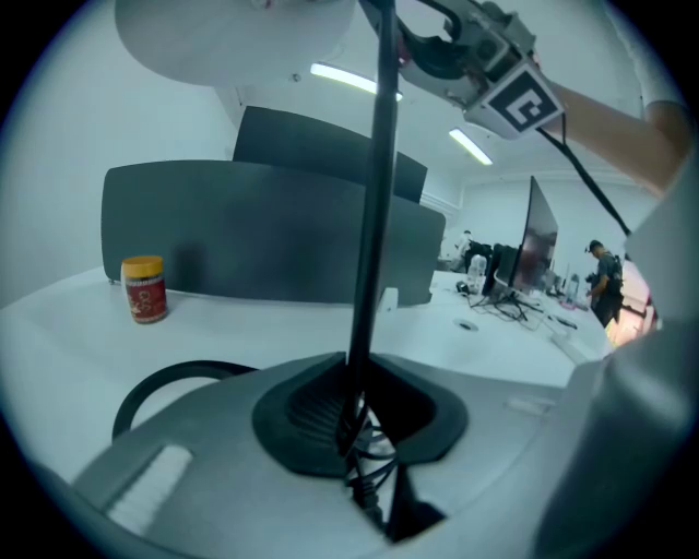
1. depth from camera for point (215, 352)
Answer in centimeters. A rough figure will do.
I'd say 17 centimeters.
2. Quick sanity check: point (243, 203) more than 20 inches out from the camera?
no
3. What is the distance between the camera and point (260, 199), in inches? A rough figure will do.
About 10 inches.
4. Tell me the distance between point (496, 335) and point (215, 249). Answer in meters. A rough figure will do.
Roughly 0.64 meters in a straight line.
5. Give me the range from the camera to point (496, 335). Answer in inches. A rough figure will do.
Roughly 12 inches from the viewpoint.
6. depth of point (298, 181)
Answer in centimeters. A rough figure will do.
Close to 26 centimeters.
